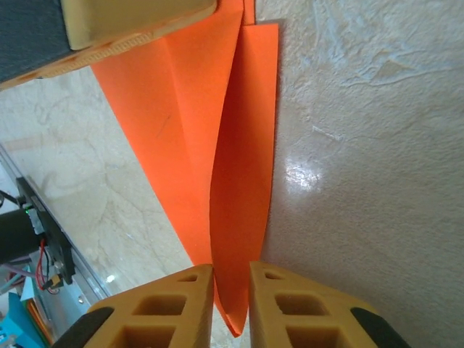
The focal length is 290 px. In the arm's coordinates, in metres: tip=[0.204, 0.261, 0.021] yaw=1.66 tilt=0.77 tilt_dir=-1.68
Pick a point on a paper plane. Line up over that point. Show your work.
Paper plane: at (239, 181)
Where the gripper would land: (239, 270)
Gap right in the picture ≈ -0.004 m
Gap up in the picture ≈ 0.030 m
Picture right, in the arm's axes = (cos(yaw), sin(yaw)) = (cos(1.66), sin(1.66)) = (-0.089, 0.996)
Picture up, in the arm's axes = (-sin(yaw), cos(yaw)) = (-0.996, -0.089)
Move = gap right × picture right + gap up × picture up = -0.004 × (-0.089, 0.996) + 0.030 × (-0.996, -0.089) = (-0.030, -0.007) m
New position = tip + move = (0.204, 0.261) + (-0.030, -0.007) = (0.174, 0.254) m
Length of the move = √((-0.030)² + (-0.007)²) = 0.031 m
Lined up to begin with (within 0.02 m)? 0.031 ≥ 0.02, so no
